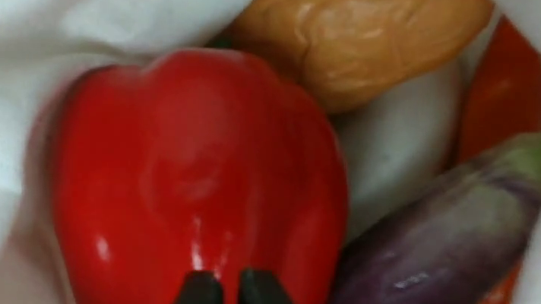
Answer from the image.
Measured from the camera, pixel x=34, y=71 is 17 centimeters away.
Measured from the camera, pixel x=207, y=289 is 10 centimeters away.
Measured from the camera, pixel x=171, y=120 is 16 centimeters away.
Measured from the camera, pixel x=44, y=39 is 18 centimeters away.
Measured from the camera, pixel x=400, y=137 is 22 centimeters away.
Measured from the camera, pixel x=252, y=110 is 16 centimeters away.
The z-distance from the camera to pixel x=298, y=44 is 20 centimeters.
